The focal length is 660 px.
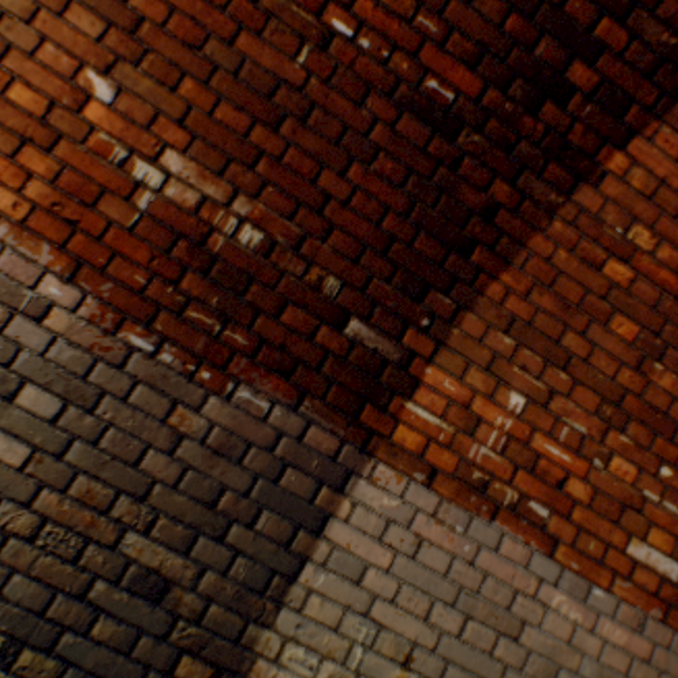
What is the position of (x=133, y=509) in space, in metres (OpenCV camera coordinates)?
(-0.72, 0.61, 2.38)

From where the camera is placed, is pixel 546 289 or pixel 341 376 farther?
pixel 546 289

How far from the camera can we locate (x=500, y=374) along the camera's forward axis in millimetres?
2799

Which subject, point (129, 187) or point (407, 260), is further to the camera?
point (407, 260)

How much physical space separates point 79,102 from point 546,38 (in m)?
1.83

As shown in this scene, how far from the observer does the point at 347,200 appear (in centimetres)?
276

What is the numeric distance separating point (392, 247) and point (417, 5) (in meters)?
0.95

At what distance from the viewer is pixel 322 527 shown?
2.52 meters

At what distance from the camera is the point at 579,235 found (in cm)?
286

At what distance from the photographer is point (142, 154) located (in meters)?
2.64

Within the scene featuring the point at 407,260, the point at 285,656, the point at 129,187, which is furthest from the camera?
the point at 407,260

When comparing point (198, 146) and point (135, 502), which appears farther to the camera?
point (198, 146)

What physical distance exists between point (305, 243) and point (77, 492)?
4.10 feet

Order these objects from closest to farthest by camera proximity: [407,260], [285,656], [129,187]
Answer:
1. [285,656]
2. [129,187]
3. [407,260]

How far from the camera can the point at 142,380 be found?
248 cm

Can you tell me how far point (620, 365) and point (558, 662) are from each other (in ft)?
4.28

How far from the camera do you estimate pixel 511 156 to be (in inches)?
111

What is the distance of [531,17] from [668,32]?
551mm

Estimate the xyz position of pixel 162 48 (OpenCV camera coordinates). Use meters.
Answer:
(-0.66, -1.11, 2.69)

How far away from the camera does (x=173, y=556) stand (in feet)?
7.79

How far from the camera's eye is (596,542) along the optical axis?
109 inches

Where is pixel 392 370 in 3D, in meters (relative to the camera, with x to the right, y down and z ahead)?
(0.23, 0.13, 2.71)

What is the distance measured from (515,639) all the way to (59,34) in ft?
9.65
